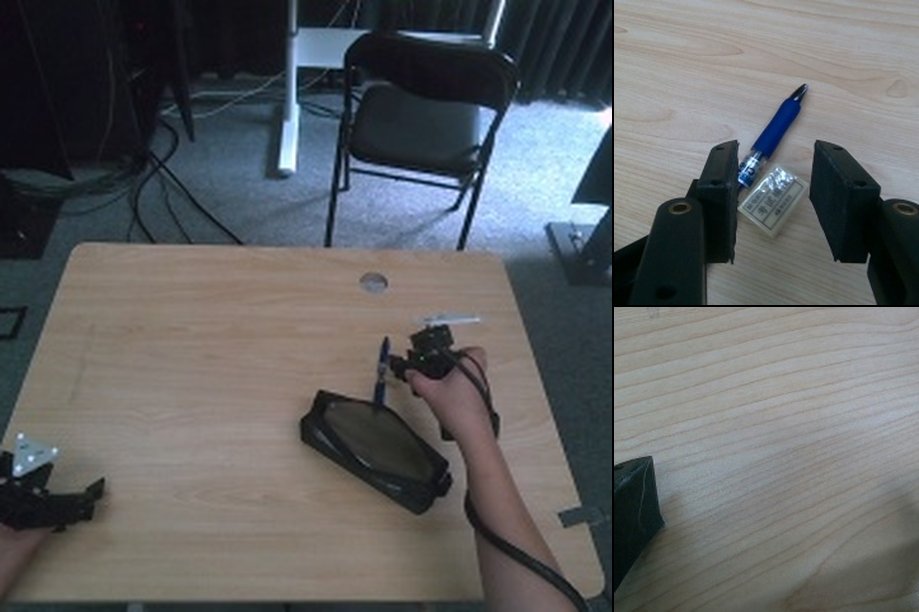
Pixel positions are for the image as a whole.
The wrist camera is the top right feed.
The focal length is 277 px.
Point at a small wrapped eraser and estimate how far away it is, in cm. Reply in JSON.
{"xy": [773, 202], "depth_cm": 13.6}
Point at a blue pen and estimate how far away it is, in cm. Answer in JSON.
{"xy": [774, 126], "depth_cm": 15.7}
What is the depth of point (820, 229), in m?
0.140
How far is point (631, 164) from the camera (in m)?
0.167
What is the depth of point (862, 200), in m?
0.073
